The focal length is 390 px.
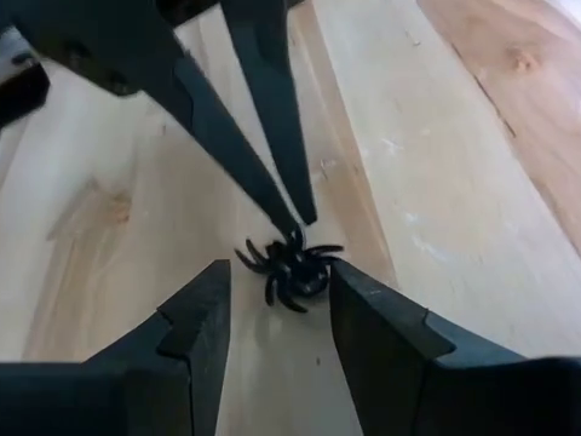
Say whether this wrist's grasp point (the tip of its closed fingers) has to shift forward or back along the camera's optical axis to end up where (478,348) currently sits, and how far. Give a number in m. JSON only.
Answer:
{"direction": "back", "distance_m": 0.043}

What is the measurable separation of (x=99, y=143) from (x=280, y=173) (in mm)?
121

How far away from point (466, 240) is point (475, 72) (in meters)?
0.071

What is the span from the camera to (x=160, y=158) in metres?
0.162

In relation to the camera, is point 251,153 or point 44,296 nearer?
point 251,153

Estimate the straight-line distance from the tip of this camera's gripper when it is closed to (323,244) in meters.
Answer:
0.019

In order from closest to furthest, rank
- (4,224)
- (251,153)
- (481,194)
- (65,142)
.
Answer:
(251,153) < (481,194) < (4,224) < (65,142)

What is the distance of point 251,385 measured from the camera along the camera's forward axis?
4.01 inches

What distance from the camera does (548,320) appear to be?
0.320ft

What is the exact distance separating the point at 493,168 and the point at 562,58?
54 mm

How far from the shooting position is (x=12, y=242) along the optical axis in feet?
0.500

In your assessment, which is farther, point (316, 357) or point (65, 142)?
point (65, 142)

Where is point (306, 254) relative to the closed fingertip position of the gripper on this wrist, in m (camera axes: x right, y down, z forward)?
(0.006, -0.007, 0.008)

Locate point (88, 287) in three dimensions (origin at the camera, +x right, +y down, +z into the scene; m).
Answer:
(-0.070, 0.024, 0.131)

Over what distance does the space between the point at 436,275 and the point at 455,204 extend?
0.079 ft

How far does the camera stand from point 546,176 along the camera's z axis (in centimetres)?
11.9

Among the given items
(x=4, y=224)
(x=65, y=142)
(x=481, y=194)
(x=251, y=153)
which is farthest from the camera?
(x=65, y=142)

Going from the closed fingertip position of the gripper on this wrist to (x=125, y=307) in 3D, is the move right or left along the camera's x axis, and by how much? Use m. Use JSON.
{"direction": "left", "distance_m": 0.052}

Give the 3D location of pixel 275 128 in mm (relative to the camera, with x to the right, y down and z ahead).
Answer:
(-4, -21, 95)

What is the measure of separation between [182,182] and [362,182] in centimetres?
6.8

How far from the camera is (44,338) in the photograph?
0.123 metres

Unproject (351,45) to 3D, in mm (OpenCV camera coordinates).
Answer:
(26, -76, 176)

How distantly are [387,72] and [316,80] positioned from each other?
0.028 m

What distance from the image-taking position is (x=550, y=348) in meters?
0.094

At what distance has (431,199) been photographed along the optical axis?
12.3 cm

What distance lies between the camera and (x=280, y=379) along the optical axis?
101mm

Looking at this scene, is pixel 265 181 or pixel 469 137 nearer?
pixel 265 181
